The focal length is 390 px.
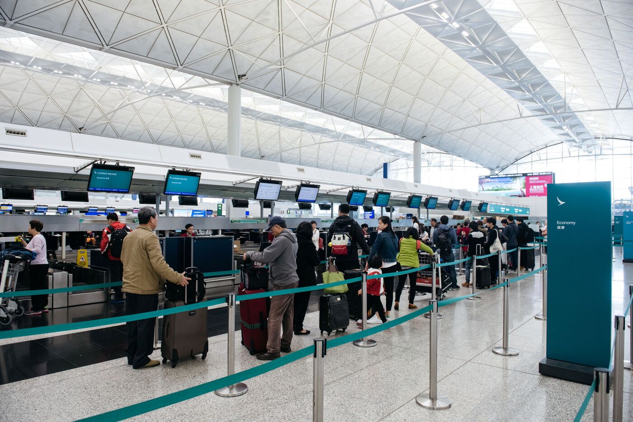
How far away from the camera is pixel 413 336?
20.4 feet

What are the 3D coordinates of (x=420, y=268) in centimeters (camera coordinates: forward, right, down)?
(691, 185, 102)

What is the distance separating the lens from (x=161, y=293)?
10.1 m

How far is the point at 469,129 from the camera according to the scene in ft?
113

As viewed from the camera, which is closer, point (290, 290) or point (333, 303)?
point (290, 290)

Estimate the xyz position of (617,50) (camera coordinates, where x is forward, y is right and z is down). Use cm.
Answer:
(1920, 1487, -791)

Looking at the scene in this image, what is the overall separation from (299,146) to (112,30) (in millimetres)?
26804

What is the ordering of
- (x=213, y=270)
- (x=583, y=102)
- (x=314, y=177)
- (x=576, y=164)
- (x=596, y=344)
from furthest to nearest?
1. (x=576, y=164)
2. (x=583, y=102)
3. (x=314, y=177)
4. (x=213, y=270)
5. (x=596, y=344)

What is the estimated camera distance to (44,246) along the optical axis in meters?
7.75

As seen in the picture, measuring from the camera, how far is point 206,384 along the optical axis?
2.10 meters

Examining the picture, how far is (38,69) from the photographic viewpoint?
20797mm

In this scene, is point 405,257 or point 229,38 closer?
point 405,257

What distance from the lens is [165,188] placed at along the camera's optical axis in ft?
33.2

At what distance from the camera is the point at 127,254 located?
474cm

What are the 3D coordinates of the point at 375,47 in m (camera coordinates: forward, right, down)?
(18.70, 2.84, -7.88)

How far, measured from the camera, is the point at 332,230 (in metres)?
7.14

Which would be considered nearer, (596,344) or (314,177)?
(596,344)

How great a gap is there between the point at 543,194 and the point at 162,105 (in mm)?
35087

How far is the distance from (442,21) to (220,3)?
352 inches

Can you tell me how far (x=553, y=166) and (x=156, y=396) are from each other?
51.6 m

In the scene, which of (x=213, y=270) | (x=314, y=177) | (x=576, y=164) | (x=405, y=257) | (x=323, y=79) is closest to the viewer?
(x=405, y=257)

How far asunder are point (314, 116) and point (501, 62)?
16.7m

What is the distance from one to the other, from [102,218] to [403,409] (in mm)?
13575
